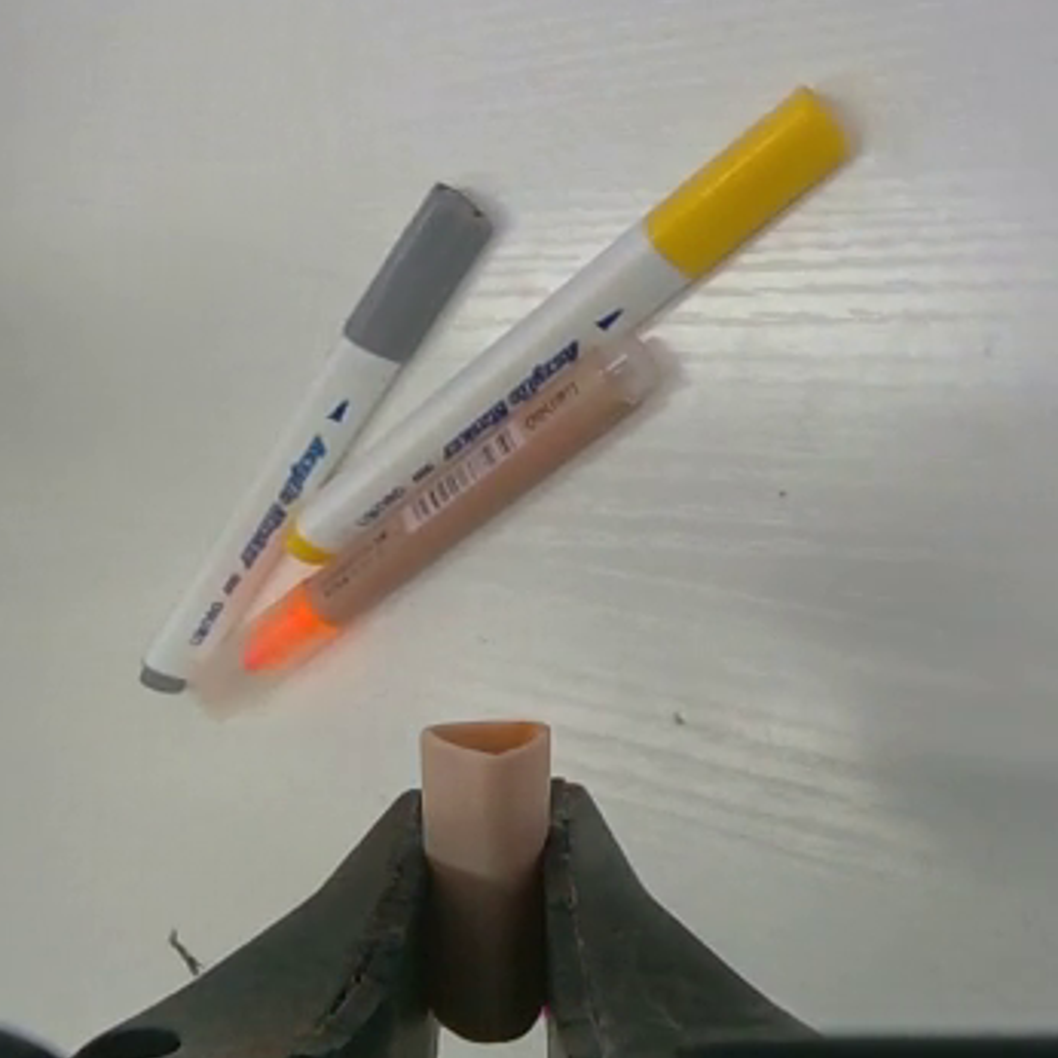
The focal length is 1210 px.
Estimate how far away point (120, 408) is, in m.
0.259
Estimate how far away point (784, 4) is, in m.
0.177
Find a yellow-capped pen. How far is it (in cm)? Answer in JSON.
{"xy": [793, 148], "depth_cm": 17.4}
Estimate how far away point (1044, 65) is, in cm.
16.2
